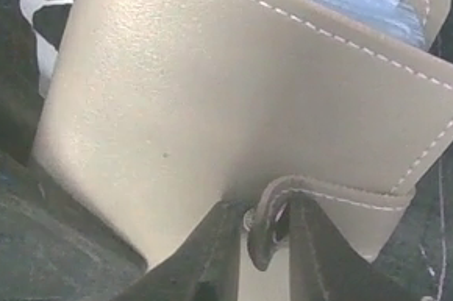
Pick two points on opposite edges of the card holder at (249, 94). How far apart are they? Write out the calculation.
Actual span: about 8.0 cm
Edges: (62, 44), (436, 157)
Apparent span = sqrt((436 - 62)^2 + (157 - 44)^2) = 391 px
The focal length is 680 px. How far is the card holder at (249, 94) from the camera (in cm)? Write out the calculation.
Depth = focal length * actual span / apparent span = 680 * 8.0 / 391 = 13.9 cm
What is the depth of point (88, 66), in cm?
13.4
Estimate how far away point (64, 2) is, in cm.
16.8
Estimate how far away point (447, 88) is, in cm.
13.0
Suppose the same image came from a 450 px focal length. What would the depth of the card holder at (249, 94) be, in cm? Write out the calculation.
Depth = focal length * actual span / apparent span = 450 * 8.0 / 391 = 9.2 cm
